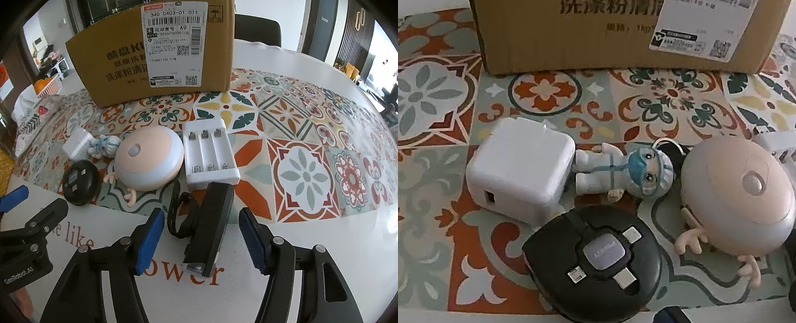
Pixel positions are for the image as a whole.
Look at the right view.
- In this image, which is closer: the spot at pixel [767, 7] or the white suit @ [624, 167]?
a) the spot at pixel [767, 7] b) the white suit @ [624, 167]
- b) the white suit @ [624, 167]
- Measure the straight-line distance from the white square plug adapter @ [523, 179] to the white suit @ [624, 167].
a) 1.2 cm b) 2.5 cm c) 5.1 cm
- c) 5.1 cm
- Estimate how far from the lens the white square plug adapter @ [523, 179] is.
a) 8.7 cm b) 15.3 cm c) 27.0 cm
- b) 15.3 cm
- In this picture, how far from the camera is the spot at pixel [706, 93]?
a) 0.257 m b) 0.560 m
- a) 0.257 m
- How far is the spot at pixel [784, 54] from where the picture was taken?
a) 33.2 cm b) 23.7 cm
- a) 33.2 cm
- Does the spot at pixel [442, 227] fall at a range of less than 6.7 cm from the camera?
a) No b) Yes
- a) No
